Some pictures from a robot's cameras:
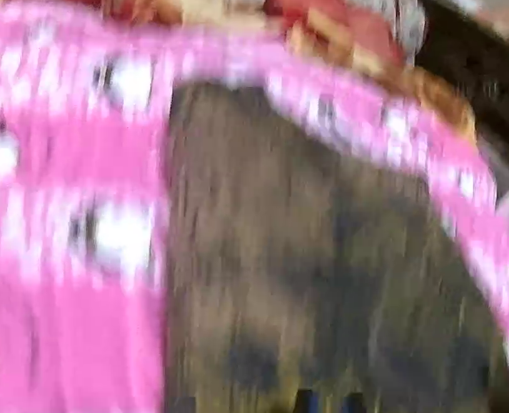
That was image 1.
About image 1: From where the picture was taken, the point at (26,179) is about 21cm away.
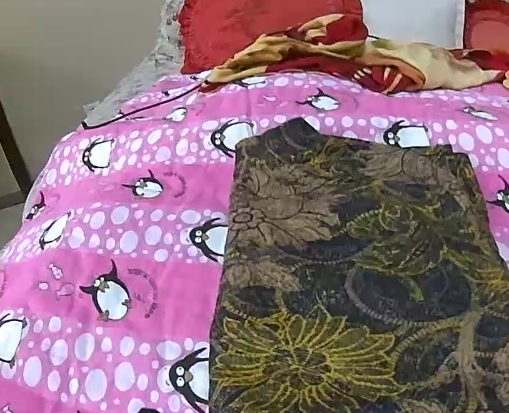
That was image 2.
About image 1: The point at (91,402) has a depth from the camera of 13cm.
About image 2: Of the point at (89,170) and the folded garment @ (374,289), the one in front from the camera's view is the folded garment @ (374,289).
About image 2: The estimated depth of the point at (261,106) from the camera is 45cm.
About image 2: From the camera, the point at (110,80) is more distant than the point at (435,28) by 59cm.
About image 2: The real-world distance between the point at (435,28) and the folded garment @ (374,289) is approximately 84cm.
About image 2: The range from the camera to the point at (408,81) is 46cm.
